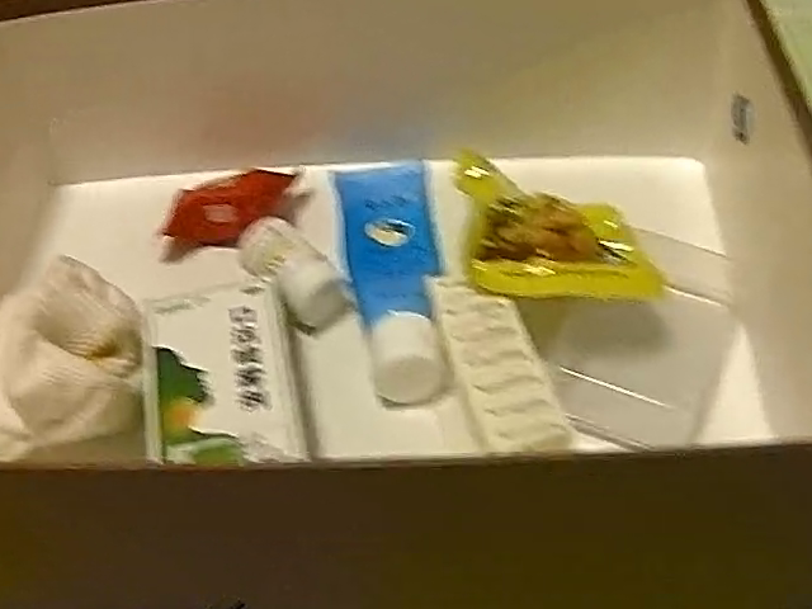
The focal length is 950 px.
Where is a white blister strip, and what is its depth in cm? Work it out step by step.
Position in the image: (501, 379)
Opposite edges: (453, 388), (537, 352)
Size in the image = √((537 − 453)² + (388 − 352)²) = 91 px
Real size ≈ 3.2 cm
Depth = focal length × real size ÷ size in the image = 950 × 3.2 ÷ 91 = 33.4 cm
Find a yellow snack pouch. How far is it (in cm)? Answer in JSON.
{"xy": [552, 240], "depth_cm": 35.7}
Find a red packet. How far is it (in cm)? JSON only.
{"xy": [222, 208], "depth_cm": 39.6}
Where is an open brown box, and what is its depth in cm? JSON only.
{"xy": [362, 557], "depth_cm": 25.1}
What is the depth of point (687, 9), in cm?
38.4
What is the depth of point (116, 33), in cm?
37.0
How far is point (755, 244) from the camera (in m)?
0.371
